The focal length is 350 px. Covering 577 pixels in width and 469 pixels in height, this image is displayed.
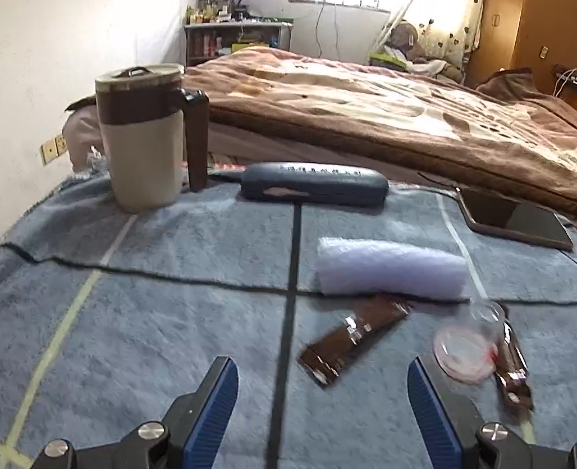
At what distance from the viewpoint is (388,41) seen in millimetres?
2214

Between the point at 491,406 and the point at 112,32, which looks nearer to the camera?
the point at 491,406

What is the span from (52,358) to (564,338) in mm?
378

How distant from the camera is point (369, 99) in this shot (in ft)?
3.330

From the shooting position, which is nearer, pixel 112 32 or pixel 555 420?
pixel 555 420

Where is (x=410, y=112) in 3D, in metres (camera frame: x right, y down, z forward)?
(0.354, -0.374, 0.946)

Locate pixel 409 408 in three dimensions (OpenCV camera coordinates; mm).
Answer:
(67, 97, 168)

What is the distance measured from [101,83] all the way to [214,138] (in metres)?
0.382

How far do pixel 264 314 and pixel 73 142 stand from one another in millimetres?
619

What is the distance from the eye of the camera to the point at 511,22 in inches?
60.70

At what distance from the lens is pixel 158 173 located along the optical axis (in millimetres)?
297

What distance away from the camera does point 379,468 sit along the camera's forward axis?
13.9 centimetres

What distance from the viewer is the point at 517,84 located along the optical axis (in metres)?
1.604

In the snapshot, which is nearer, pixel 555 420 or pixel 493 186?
pixel 555 420

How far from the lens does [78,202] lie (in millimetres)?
299

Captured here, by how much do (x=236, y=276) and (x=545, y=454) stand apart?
22.1cm

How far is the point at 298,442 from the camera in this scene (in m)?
0.152

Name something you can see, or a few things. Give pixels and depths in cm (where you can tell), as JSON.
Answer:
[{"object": "dark glasses case", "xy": [314, 185]}, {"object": "lidded mug", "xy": [144, 134], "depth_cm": 27.4}, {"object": "lavender foam roll", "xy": [391, 270], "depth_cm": 23.0}, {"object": "brown wrapper", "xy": [355, 339], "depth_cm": 19.9}]
